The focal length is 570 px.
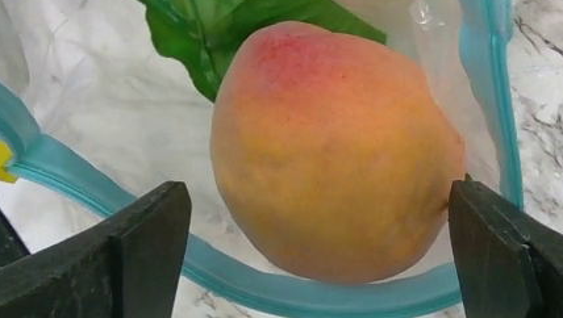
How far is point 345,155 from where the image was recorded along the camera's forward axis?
13.2 cm

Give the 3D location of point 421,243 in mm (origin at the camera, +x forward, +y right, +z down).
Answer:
(147, 37, 22)

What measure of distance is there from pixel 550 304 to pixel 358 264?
0.217 feet

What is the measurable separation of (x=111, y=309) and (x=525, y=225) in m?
0.077

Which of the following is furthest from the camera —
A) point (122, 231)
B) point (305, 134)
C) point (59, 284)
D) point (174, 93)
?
point (174, 93)

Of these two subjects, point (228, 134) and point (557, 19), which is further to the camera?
point (557, 19)

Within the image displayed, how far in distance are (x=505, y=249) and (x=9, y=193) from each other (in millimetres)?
309

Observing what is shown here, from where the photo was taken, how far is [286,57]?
0.138 meters

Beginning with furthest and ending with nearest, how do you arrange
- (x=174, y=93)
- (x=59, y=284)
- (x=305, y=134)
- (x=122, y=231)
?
1. (x=174, y=93)
2. (x=305, y=134)
3. (x=122, y=231)
4. (x=59, y=284)

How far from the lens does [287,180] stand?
0.440ft

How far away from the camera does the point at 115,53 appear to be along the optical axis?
32.1 centimetres

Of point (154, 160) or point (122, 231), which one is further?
point (154, 160)

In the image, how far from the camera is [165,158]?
0.309 m

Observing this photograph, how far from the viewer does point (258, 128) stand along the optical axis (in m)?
0.136

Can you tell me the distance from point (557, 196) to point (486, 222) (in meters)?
0.153

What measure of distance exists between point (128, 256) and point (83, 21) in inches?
9.87

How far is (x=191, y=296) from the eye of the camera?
0.992ft

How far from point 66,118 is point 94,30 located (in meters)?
0.051

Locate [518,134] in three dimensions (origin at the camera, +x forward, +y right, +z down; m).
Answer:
(0.248, 0.108, -0.011)

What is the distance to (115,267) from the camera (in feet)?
0.346

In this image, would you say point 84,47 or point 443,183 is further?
point 84,47

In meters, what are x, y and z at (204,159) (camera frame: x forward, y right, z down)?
(0.301, -0.039, 0.000)

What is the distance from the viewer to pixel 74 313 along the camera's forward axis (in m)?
0.090
